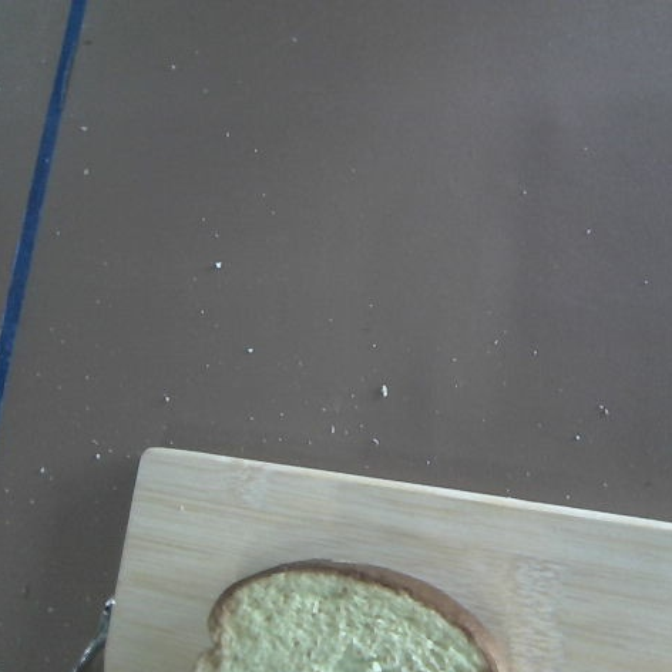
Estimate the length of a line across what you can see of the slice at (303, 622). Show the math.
Actual size ≈ 9.4 cm
Edges: (208, 622), (477, 622)
Apparent size = 477 - 208 = 269 px
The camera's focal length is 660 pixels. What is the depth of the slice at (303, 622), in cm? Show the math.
Depth = focal length × actual size / apparent size = 660 × 9.4 / 269 = 23.1 cm
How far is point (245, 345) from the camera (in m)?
0.282
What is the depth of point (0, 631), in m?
0.289
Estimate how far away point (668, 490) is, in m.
0.231
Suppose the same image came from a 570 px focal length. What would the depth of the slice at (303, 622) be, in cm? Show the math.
Depth = focal length × actual size / apparent size = 570 × 9.4 / 269 = 19.9 cm
